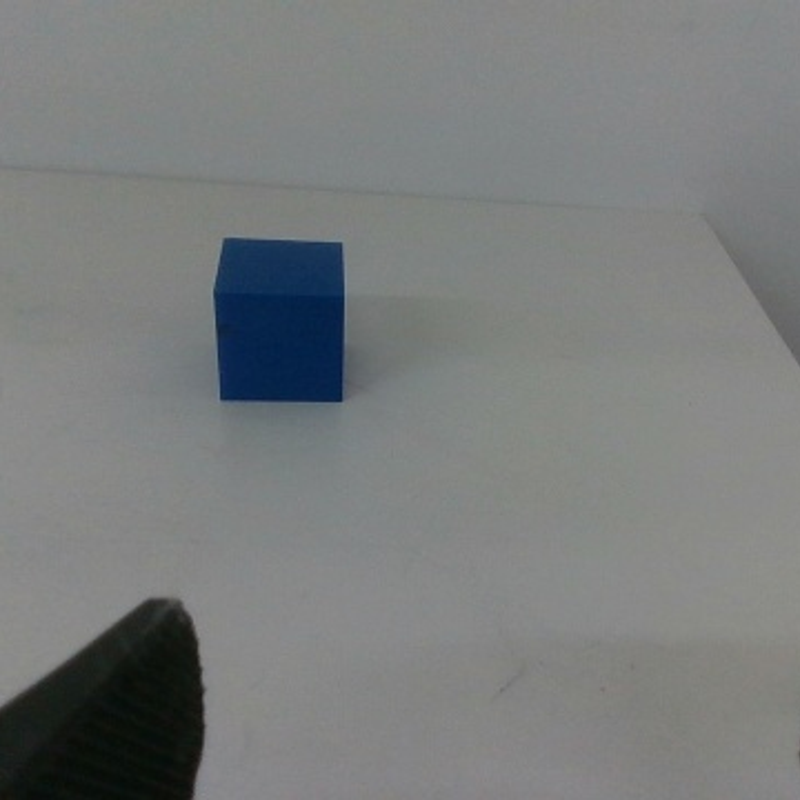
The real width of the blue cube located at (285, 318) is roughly 2.0 inches.
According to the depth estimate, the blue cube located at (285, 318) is 16.1 inches from the camera.
